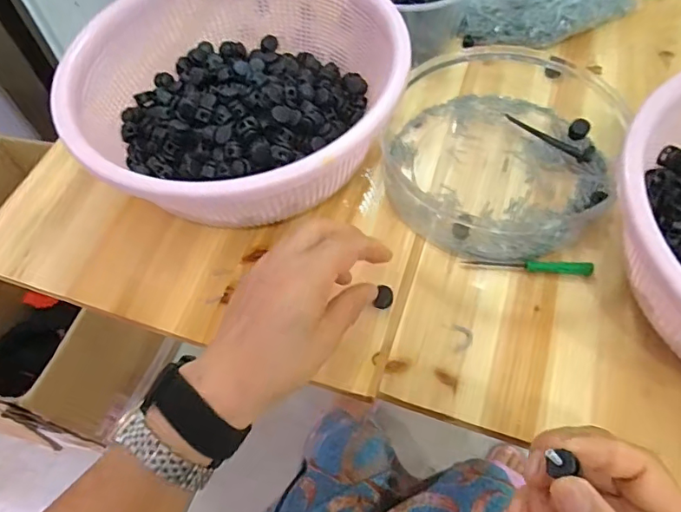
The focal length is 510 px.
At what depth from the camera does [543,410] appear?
346 millimetres

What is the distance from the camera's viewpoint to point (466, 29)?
21.34 inches

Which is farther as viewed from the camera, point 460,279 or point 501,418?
point 460,279

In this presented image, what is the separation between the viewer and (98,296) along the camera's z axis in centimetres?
42.2

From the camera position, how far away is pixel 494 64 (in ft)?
1.740

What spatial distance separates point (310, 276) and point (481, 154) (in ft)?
0.814

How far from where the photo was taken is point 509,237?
0.406 metres

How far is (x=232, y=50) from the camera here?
51.3 centimetres

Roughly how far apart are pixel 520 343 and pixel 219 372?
0.219 metres

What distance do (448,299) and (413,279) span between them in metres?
0.032

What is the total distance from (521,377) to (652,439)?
0.087 meters

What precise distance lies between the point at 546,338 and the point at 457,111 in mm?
236

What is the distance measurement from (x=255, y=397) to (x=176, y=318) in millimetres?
153

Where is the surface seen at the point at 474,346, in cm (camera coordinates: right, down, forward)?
(9.8, 6.6, 37.3)

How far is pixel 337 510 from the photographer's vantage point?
56.1 centimetres

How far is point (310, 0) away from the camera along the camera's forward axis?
613 millimetres

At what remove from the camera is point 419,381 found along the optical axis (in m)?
0.364

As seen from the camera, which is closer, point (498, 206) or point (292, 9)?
point (498, 206)

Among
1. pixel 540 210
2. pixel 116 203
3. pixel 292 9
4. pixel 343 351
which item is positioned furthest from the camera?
pixel 292 9

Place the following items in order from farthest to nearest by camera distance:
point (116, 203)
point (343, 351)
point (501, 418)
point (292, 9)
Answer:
point (292, 9), point (116, 203), point (343, 351), point (501, 418)

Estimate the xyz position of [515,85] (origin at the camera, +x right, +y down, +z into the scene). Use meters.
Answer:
(0.176, -0.171, 0.514)

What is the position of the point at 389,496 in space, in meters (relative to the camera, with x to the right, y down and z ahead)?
(0.059, 0.294, 0.625)

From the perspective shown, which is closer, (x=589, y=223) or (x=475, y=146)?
(x=589, y=223)
